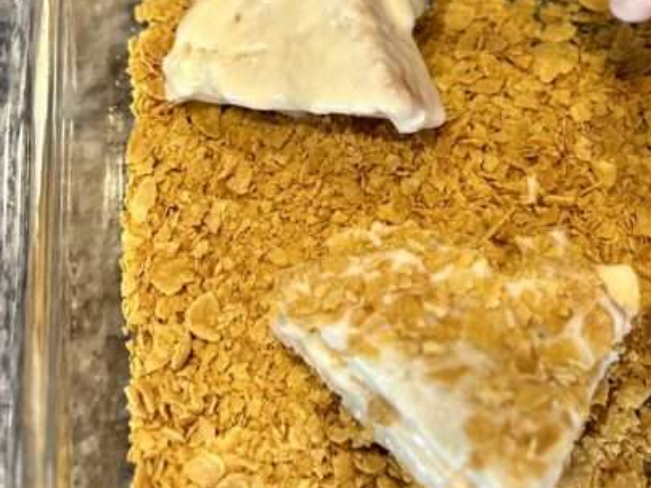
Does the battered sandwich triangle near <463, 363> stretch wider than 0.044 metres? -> yes
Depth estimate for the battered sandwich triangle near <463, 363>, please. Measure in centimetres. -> 47.3 centimetres
